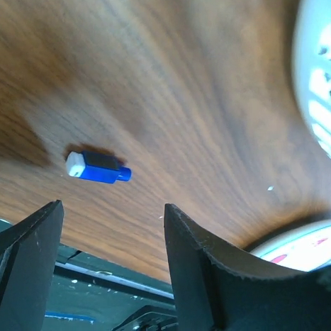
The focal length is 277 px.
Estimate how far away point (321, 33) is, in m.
0.115
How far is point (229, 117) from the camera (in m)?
0.176
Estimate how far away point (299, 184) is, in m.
0.271
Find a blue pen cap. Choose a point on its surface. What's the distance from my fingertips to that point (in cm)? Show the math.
Where the fingertips would meet: pixel (111, 208), depth ~ 14.8 cm
Blue pen cap: pixel (98, 168), depth ~ 15.6 cm
Forward = object depth - fingertip depth = 15.6 - 14.8 = 0.8 cm
Right of the fingertips ~ -0.8 cm
Down from the fingertips ~ -2.1 cm
Straight-line distance = sqrt(forward**2 + right**2 + down**2) = sqrt(0.8**2 + (-0.8)**2 + (-2.1)**2) = 2.4 cm
